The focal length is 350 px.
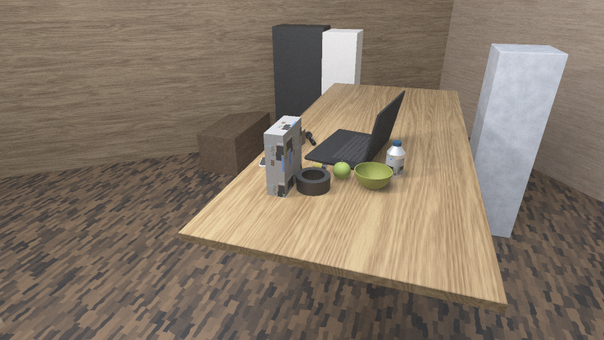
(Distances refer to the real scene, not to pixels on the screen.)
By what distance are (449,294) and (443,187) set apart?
47.7cm

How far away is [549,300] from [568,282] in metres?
0.23

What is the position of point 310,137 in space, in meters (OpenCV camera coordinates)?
(0.036, -0.141, 1.530)

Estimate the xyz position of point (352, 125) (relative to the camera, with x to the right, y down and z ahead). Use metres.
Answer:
(0.249, -0.220, 1.733)

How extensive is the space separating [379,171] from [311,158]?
27.6cm

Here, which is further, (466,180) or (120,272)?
(120,272)

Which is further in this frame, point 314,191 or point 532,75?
point 532,75

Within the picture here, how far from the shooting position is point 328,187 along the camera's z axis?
3.793ft

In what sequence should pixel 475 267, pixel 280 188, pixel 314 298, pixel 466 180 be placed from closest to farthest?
pixel 475 267
pixel 280 188
pixel 466 180
pixel 314 298

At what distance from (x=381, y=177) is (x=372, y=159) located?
17.2cm

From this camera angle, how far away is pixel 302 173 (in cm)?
117.8

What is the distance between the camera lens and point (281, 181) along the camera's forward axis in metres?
1.11

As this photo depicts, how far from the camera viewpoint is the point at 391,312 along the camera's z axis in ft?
6.09

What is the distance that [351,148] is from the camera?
1452mm

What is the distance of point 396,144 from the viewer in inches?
47.06

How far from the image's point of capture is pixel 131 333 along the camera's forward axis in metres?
1.75

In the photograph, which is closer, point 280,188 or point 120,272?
point 280,188

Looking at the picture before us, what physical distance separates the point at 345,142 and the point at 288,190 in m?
0.46

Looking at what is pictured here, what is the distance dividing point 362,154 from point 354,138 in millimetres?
168

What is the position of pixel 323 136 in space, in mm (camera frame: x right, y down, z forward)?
(96, -151, 1600)

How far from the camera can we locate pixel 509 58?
194.5 centimetres

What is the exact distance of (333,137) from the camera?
5.118ft

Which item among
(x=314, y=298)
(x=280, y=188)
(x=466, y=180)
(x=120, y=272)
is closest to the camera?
(x=280, y=188)
